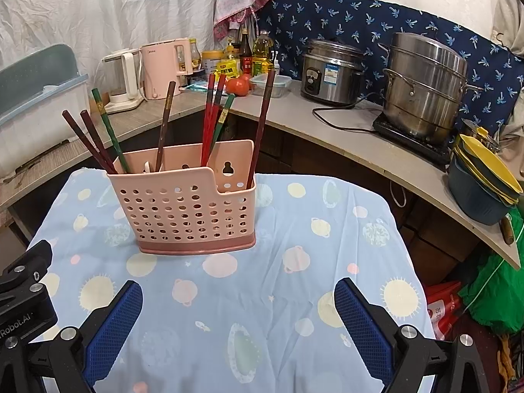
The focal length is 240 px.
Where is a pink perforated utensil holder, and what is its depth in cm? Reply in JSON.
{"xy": [184, 209], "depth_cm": 29.6}
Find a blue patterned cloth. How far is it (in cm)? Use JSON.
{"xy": [238, 359], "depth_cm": 23.8}
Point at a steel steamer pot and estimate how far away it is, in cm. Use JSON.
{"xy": [417, 92], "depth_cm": 45.8}
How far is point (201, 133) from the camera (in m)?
0.893
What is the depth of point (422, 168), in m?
0.514
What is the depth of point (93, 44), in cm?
59.4
